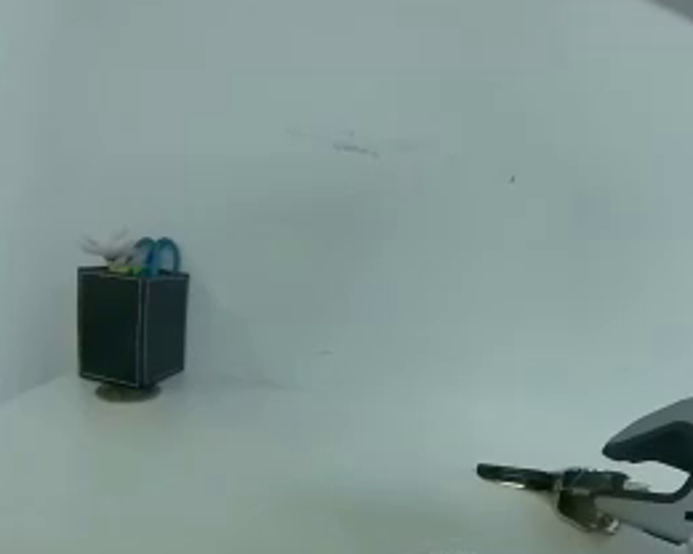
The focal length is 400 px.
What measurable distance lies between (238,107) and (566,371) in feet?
1.67

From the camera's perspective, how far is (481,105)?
445 mm

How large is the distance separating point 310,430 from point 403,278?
198 millimetres

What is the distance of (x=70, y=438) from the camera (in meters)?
0.31

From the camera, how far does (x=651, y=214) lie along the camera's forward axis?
0.41 metres

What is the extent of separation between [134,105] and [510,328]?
21.52 inches

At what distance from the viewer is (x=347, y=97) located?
46.8 centimetres

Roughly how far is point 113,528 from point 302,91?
0.46 m

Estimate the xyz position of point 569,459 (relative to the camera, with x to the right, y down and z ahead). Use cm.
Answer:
(23.9, 19.5, 36.1)

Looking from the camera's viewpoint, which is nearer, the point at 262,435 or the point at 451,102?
the point at 262,435

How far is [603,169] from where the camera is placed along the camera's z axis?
42.4 cm

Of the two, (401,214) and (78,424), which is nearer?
(78,424)

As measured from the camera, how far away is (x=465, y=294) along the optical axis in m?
0.45

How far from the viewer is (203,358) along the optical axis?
503mm

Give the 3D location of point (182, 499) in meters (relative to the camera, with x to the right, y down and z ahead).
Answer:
(-0.122, 0.148, 0.254)

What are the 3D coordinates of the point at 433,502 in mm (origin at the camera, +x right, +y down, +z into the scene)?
(62, 173, 273)

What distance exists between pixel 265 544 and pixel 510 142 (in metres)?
0.46

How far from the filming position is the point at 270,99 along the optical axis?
0.48 m

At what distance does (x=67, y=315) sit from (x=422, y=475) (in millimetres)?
511

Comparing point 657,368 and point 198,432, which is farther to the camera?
point 657,368

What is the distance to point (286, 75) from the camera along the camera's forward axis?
47.9 cm
